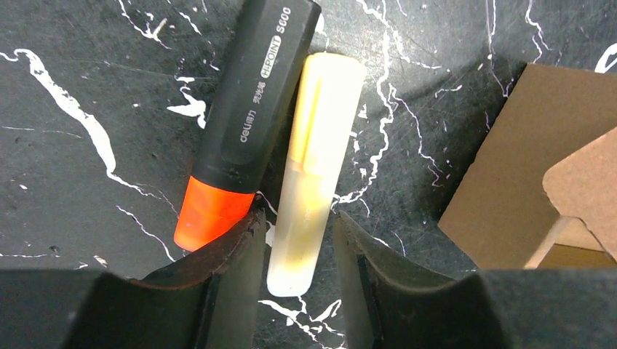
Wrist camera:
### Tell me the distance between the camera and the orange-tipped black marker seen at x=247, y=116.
Looking through the camera, the orange-tipped black marker seen at x=247, y=116 is about 11.2 cm away.

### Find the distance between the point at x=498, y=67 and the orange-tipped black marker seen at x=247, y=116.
The segment joining the point at x=498, y=67 and the orange-tipped black marker seen at x=247, y=116 has a length of 11.4 cm.

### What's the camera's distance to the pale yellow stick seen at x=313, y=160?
From the viewpoint of this photo, the pale yellow stick seen at x=313, y=160 is 12.4 cm away.

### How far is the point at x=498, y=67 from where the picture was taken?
From where the picture was taken, the point at x=498, y=67 is about 14.0 cm away.

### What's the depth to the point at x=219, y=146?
The point at x=219, y=146 sits 11.6 cm from the camera.

